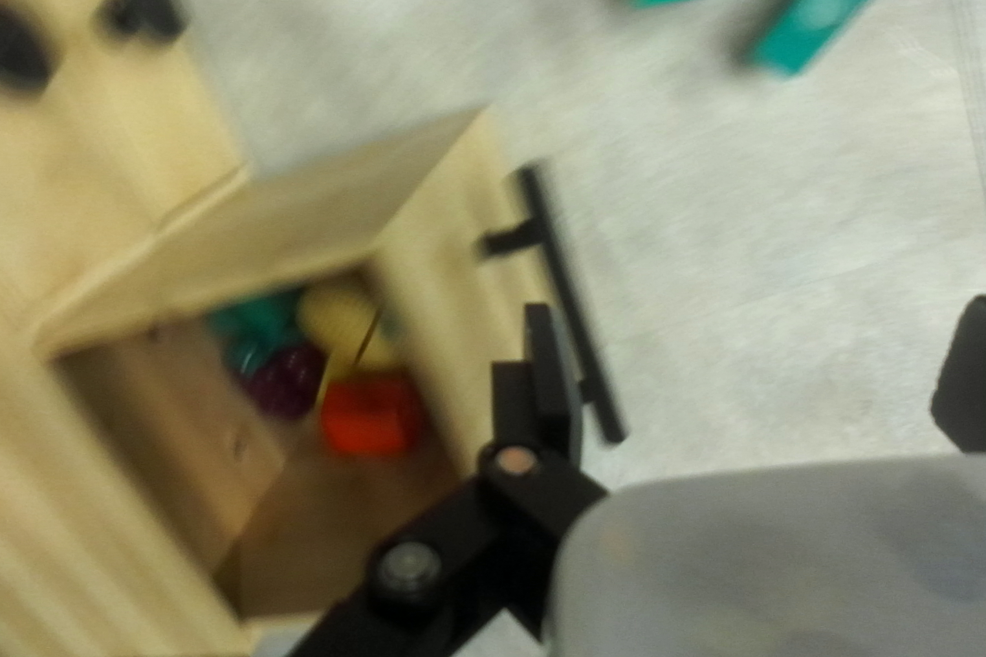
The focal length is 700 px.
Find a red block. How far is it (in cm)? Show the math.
Location: (373, 407)
Edge pixels: (369, 377), (376, 455)
Size in pixels = √((376 - 369)² + (455 - 377)²) = 78 px
Physical size ≈ 4.1 cm
Distance from the camera = focal length × physical size / size in pixels = 700 × 4.1 / 78 = 36.8 cm
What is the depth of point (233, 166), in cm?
35.3
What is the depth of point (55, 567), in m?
0.300
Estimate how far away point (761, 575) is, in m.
0.070
